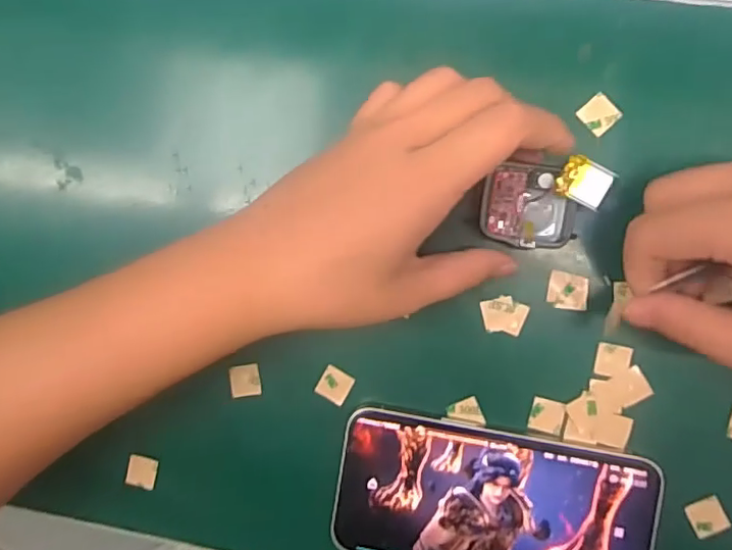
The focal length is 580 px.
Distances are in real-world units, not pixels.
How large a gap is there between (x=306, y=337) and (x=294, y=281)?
6.7 cm

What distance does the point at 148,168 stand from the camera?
0.754 m

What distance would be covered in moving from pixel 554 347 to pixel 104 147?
0.623m

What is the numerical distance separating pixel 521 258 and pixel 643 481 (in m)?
0.114

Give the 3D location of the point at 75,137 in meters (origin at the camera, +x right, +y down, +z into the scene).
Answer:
(-0.341, -0.162, 0.672)

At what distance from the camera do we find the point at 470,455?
281mm

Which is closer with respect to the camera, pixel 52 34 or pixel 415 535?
pixel 415 535

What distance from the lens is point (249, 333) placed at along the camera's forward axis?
0.781ft

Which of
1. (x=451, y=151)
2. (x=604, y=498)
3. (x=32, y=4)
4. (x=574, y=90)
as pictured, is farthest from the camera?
(x=574, y=90)

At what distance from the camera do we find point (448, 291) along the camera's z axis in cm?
25.8

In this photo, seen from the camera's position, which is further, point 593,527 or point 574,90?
point 574,90

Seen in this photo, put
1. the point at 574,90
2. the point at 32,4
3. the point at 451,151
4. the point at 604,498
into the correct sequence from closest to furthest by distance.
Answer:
the point at 451,151
the point at 604,498
the point at 32,4
the point at 574,90

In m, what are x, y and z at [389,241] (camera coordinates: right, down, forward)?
(0.009, -0.013, 0.229)

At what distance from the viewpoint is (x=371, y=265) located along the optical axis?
23.2 centimetres

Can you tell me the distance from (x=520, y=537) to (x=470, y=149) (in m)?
0.184

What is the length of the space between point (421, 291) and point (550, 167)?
0.085 m

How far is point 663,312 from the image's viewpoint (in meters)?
0.235

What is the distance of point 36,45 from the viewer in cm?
59.6

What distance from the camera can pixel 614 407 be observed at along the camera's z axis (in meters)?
0.279

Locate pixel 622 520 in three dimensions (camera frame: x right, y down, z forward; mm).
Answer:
(118, 112, 276)

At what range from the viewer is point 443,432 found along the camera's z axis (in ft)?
0.923
